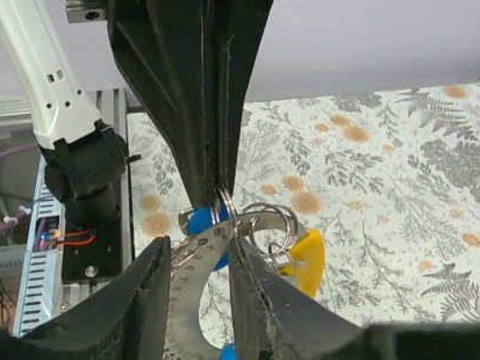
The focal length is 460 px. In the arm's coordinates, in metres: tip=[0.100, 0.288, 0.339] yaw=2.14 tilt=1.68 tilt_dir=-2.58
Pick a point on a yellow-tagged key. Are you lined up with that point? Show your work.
Yellow-tagged key: at (308, 250)
Where the gripper would land if it went straight down: below the picture
Error right in the picture ≈ 0.049 m
Error up in the picture ≈ 0.040 m
Picture right, in the arm's axes = (cos(yaw), sin(yaw)) = (cos(2.14), sin(2.14)) = (-0.539, 0.842)
Picture up, in the arm's axes = (-sin(yaw), cos(yaw)) = (-0.842, -0.539)
Move = error right · picture right + error up · picture up = 0.049 · (-0.539, 0.842) + 0.040 · (-0.842, -0.539) = (-0.060, 0.020) m
Goal = tip + move = (0.100, 0.288) + (-0.060, 0.020) = (0.040, 0.308) m
Length of the move = √((-0.060)² + 0.020²) = 0.063 m
Lined up (within 0.02 m)? 0.063 ≥ 0.02, so no
